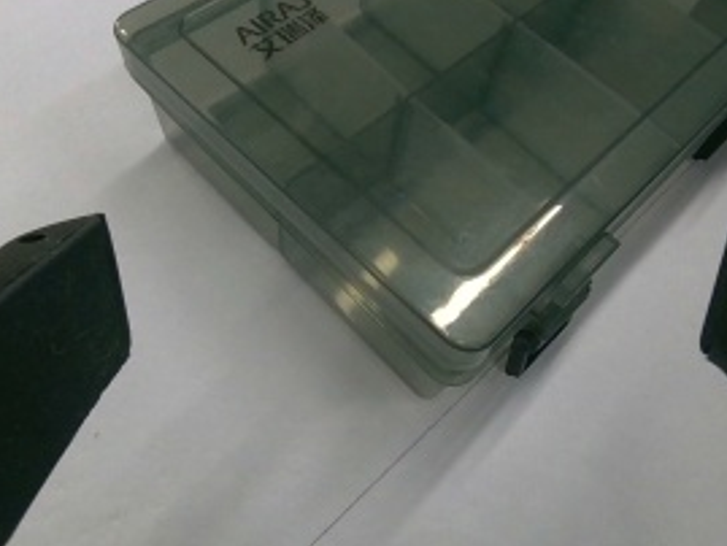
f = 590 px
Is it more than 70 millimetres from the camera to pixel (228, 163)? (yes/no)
Yes
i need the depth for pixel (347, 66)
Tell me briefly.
About 172 millimetres from the camera.
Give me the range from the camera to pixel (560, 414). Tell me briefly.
Somewhere near 173 millimetres.
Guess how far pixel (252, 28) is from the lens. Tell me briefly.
175 millimetres.
